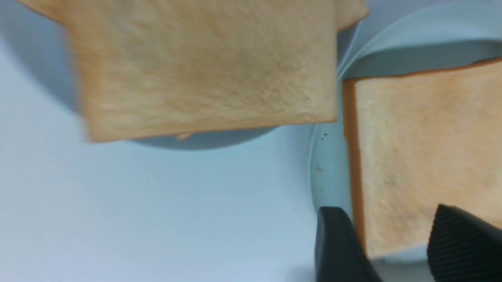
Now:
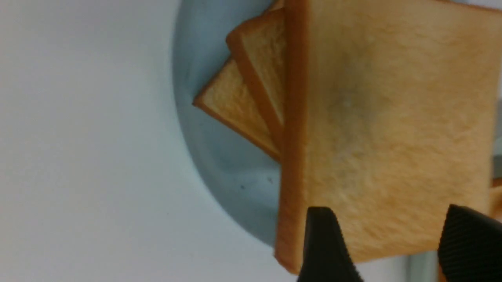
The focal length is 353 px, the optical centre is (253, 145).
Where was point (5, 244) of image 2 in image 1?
out of view
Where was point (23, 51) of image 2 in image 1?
out of view
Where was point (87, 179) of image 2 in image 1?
out of view
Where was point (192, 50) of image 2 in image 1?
out of view
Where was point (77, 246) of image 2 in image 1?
out of view
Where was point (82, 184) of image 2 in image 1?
out of view
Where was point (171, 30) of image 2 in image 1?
out of view
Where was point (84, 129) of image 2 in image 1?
out of view
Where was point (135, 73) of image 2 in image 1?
out of view
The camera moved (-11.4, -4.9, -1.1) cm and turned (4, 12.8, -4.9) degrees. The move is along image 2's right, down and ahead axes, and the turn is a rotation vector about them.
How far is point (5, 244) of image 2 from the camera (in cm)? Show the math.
In image 1: out of view, so can't triangulate
Depth by eye ≈ 14.2 cm
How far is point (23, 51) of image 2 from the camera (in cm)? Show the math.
In image 1: out of view, so can't triangulate
Depth by eye ≈ 14.1 cm
